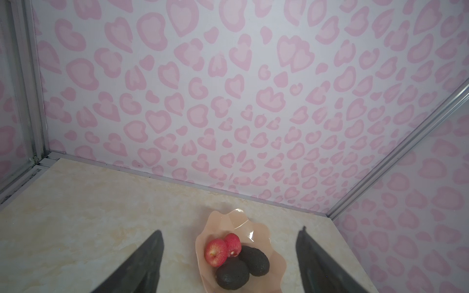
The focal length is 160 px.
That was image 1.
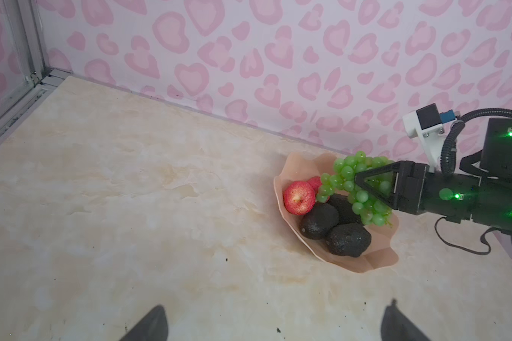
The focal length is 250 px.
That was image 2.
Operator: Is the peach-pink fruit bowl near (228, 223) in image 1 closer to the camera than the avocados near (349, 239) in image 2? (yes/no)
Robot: No.
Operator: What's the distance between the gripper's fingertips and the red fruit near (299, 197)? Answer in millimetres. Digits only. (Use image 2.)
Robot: 344
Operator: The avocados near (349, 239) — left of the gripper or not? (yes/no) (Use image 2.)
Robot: No.
